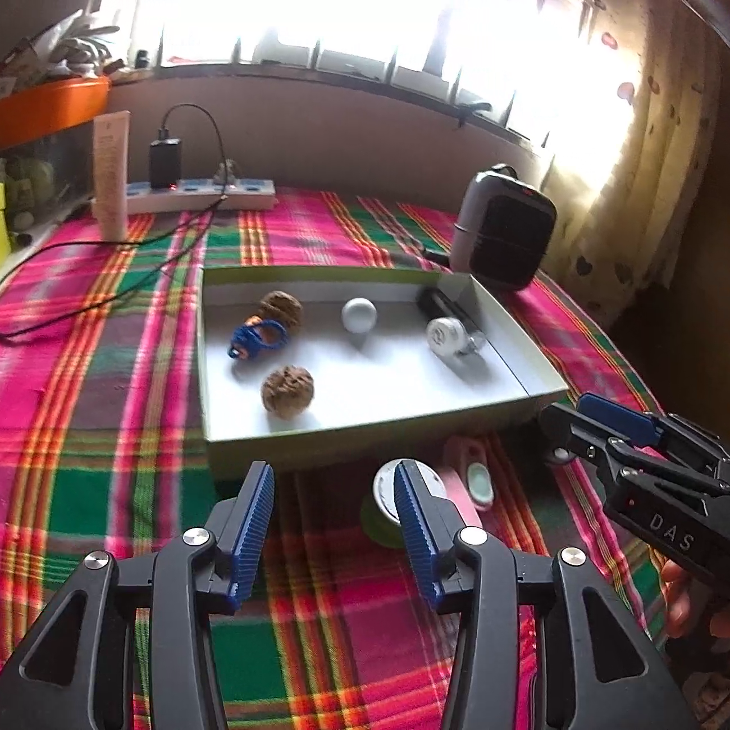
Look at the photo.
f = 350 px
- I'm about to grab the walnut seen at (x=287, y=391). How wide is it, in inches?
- 1.2 in
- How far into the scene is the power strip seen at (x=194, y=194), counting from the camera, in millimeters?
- Depth: 369 mm.
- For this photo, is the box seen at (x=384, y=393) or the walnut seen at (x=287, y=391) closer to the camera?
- The nearer one is the walnut.
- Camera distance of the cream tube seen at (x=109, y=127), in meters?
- It's about 0.215 m away.
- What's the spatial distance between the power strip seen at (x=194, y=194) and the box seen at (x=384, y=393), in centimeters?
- Roughly 35.6 cm.
